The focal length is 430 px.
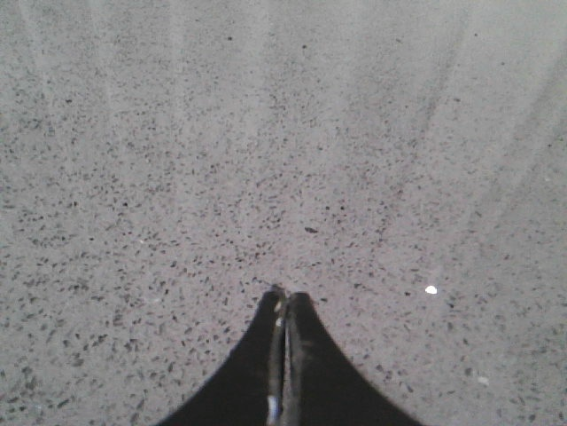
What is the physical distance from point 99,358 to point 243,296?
0.05 meters

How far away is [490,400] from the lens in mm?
149

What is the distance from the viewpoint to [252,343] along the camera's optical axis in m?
0.09

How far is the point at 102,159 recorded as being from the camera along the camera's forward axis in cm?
22.1

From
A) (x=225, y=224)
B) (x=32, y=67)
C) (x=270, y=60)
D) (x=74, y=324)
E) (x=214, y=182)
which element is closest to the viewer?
(x=74, y=324)

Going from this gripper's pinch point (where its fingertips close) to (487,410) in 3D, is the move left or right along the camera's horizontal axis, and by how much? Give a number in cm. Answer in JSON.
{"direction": "right", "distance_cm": 6.7}

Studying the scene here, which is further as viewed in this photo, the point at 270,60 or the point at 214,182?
the point at 270,60

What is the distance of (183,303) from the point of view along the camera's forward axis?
0.538 feet

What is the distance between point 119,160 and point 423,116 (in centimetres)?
19.2

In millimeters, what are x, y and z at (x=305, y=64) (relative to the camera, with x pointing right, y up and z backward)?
(14, 105, -328)

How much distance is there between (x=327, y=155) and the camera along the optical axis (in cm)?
24.5

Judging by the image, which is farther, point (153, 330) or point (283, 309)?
point (153, 330)

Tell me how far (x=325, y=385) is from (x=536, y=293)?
0.499 feet

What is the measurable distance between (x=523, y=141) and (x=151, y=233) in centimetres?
23.4

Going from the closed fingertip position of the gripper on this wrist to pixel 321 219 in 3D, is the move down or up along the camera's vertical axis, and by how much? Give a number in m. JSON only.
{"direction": "up", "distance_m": 0.024}

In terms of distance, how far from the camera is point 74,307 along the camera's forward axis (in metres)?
0.16

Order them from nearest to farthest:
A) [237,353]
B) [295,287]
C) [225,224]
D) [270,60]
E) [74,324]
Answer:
1. [237,353]
2. [74,324]
3. [295,287]
4. [225,224]
5. [270,60]

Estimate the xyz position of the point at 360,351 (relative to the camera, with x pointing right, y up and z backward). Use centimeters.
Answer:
(2.6, -5.3, -15.7)

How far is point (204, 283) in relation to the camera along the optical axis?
172 mm

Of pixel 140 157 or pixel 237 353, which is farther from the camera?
pixel 140 157

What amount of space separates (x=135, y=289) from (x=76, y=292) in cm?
2.1

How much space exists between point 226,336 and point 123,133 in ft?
0.45

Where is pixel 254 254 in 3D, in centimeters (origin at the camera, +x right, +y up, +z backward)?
(-1.4, -2.2, -18.6)

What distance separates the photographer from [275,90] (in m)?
0.29

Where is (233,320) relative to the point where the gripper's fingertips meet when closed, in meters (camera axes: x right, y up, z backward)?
(-0.020, -0.012, -0.044)

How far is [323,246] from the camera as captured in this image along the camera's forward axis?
7.62 inches

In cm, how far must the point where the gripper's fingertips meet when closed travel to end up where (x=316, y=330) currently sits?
2.7
